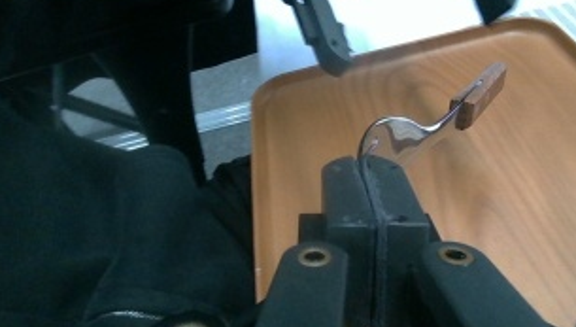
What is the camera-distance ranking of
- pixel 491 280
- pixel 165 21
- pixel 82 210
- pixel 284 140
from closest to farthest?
pixel 491 280
pixel 82 210
pixel 284 140
pixel 165 21

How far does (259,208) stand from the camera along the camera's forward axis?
28.2cm

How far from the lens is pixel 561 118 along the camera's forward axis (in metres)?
0.270

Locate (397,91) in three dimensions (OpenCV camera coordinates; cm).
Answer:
(9.0, -5.9, 33.2)

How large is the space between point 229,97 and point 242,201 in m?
1.255

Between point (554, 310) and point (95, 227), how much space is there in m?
0.261

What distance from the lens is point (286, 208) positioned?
0.929 ft

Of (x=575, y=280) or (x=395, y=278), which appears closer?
(x=395, y=278)

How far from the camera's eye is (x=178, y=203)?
11.55 inches

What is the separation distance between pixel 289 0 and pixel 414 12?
0.257 meters

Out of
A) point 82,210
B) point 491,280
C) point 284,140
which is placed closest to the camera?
point 491,280

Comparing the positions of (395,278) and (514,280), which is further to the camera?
(514,280)

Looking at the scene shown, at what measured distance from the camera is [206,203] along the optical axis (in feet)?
1.121

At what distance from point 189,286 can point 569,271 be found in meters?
0.211

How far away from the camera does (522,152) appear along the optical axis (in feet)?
0.855

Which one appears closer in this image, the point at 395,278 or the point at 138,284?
the point at 395,278

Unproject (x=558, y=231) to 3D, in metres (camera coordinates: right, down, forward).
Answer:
(0.153, 0.039, 0.219)

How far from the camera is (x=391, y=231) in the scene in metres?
0.079

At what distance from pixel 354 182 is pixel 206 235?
21.1cm

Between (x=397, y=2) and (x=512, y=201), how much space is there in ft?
0.883

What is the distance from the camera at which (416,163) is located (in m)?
0.278

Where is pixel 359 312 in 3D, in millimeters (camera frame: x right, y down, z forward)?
(14, 30, 80)

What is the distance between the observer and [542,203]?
0.765ft
